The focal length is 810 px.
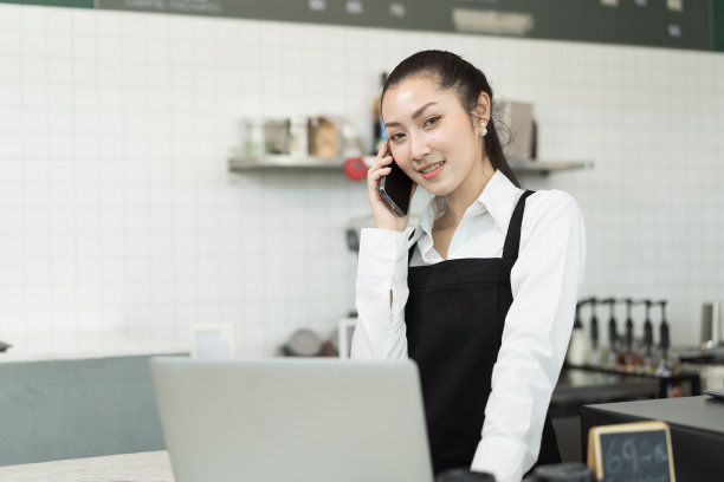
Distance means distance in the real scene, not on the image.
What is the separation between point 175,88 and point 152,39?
0.21 metres

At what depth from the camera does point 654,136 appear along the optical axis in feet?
13.6

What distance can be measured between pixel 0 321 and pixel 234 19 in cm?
154

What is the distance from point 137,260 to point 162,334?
320 millimetres

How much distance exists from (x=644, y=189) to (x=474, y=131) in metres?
2.85

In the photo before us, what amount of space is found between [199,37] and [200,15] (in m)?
0.09

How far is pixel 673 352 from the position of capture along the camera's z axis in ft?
12.3

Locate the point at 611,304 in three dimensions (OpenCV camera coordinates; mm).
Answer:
(1126, 286, 3658)

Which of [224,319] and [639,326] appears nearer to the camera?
[224,319]

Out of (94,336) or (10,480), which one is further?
(94,336)

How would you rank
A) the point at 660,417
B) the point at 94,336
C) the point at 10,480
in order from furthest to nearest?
1. the point at 94,336
2. the point at 10,480
3. the point at 660,417

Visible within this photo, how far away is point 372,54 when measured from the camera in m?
3.63

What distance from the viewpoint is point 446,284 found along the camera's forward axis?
151 centimetres

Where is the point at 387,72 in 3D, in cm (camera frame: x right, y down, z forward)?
(11, -75, 361)

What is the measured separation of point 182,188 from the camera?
3336 mm

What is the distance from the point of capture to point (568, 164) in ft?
12.1

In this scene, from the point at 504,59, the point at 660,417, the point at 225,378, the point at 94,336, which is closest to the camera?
the point at 225,378

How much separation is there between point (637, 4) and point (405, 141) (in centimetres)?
311

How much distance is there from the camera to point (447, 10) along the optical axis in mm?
3760

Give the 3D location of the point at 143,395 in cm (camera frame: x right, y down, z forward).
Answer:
(-68, 48, 254)

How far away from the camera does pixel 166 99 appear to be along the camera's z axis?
3.33 meters

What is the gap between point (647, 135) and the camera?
412 cm
